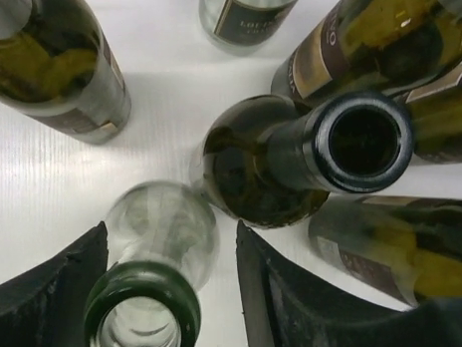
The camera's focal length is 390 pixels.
### If this image were displayed normally, would the labelled bottle located at (416, 248) show up on the left or right half?
Right.

### Scanning this image right to left, as in Arabic, would you reach the wine bottle located at (407, 23) after or before the centre?
Before.

### Should the operator aim the camera further left or right to frame the labelled bottle located at (416, 248) in the middle?
Right.

